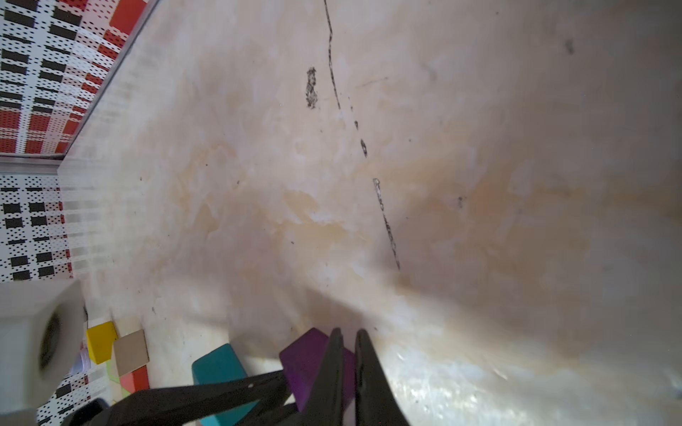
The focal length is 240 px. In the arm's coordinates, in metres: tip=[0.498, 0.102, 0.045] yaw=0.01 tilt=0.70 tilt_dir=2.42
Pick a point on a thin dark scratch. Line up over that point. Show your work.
Thin dark scratch: at (394, 247)
Going straight down, the gripper lands at: (377, 314)
Gap right in the image ≈ 0.009 m
Gap up in the image ≈ 0.034 m
Image right, in the arm's axes = (cos(yaw), sin(yaw)) = (cos(0.01), sin(0.01)) = (1.000, 0.010)
Image up, in the arm's axes = (-sin(yaw), cos(yaw)) = (-0.010, 1.000)
Move = gap right × image right + gap up × image up = 0.009 × (1.000, 0.010) + 0.034 × (-0.010, 1.000) = (0.009, 0.034) m
Goal = tip + move = (0.498, 0.102) + (0.009, 0.034) = (0.507, 0.136) m
Length of the move = √(0.009² + 0.034²) = 0.035 m
Lined up before the move (within 0.02 m)? 0.035 ≥ 0.02, so no
